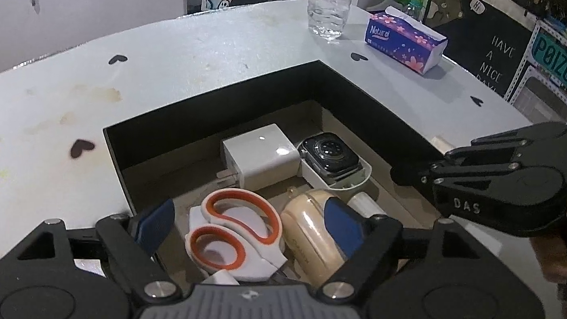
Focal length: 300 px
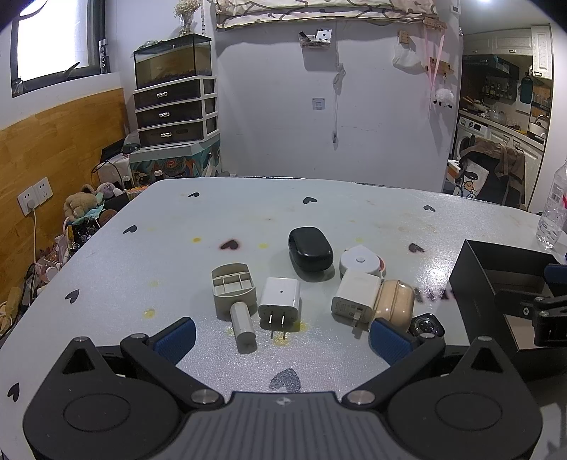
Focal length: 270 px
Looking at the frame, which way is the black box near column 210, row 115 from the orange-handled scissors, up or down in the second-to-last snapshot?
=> up
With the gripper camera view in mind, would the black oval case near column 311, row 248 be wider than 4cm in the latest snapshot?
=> yes
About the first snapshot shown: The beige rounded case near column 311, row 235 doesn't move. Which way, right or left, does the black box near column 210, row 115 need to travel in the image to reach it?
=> right
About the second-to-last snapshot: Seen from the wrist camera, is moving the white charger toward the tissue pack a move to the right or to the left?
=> right
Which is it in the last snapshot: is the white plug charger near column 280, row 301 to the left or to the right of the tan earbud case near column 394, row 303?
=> left
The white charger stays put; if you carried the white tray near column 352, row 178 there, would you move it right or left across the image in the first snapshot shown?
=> left
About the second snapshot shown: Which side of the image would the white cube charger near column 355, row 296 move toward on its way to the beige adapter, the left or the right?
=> left
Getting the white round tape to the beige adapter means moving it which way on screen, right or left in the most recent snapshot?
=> left
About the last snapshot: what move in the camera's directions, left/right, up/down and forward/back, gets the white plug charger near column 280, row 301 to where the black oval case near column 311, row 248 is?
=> 3.8cm right / 5.7cm up / 6.4cm forward
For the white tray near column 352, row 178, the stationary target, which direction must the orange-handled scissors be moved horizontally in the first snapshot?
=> right
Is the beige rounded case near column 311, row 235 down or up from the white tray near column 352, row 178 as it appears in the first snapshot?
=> down
